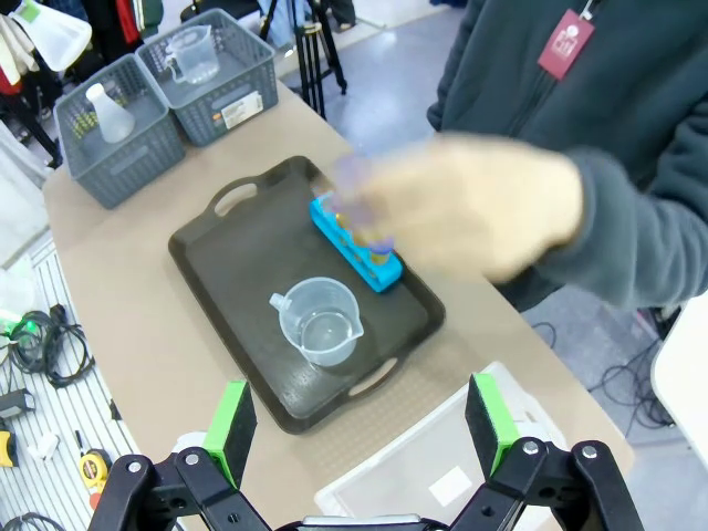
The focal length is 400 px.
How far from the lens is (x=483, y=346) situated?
1.861 ft

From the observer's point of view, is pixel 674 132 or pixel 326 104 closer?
pixel 674 132

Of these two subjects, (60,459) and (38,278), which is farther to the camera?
(38,278)

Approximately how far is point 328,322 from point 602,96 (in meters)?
0.477

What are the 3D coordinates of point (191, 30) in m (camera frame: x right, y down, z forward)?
(-0.372, -0.554, 0.748)

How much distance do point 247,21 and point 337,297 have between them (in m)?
2.240

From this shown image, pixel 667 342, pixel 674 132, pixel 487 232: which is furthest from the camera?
pixel 667 342

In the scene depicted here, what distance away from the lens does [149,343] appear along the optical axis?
585 mm

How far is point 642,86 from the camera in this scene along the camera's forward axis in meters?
0.322

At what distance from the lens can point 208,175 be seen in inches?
28.05

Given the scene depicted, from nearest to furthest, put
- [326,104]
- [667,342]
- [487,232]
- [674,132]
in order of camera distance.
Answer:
[487,232] → [674,132] → [667,342] → [326,104]

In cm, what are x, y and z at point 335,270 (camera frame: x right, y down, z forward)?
(-2.9, -0.3, 61.9)

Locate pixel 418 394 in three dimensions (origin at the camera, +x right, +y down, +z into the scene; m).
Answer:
(0.090, 0.172, 0.545)

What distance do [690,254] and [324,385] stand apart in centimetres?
47.9

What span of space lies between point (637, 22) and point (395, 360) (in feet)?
1.733

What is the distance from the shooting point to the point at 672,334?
0.557m

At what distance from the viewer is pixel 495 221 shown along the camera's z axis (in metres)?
0.217

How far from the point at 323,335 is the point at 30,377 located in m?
0.733

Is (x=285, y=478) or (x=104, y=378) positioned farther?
(x=104, y=378)

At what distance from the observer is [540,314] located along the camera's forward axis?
4.921 feet

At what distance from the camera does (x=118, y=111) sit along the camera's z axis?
719mm

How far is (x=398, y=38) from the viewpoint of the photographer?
2.270m

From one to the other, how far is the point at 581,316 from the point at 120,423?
1.635m
